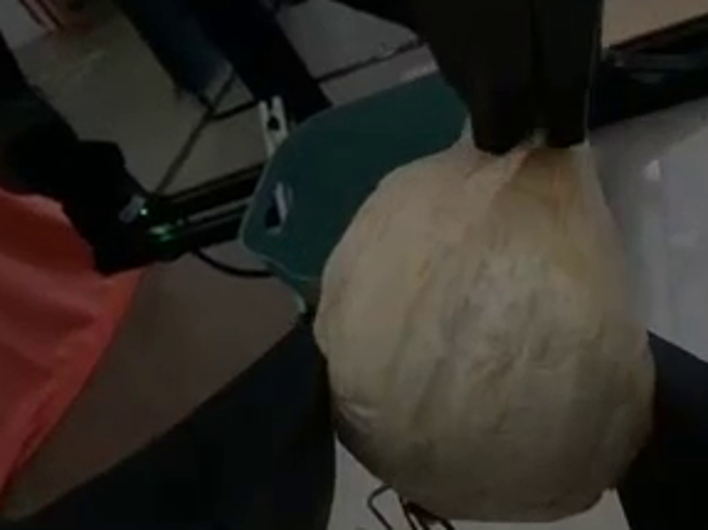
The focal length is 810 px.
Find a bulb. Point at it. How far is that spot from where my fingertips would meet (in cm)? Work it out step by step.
Where the fingertips would meet: pixel (476, 359), depth ~ 10.9 cm
Bulb: pixel (482, 353), depth ~ 9.0 cm
Ahead = object depth - fingertip depth = 9.0 - 10.9 = -1.9 cm
Right of the fingertips ~ -0.1 cm
Down from the fingertips ~ -0.4 cm
Straight-line distance = sqrt(ahead**2 + right**2 + down**2) = sqrt((-1.9)**2 + (-0.1)**2 + (-0.4)**2) = 1.9 cm
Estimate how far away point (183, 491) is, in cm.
6.3
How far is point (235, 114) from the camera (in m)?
3.203
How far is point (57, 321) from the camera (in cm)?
232.8
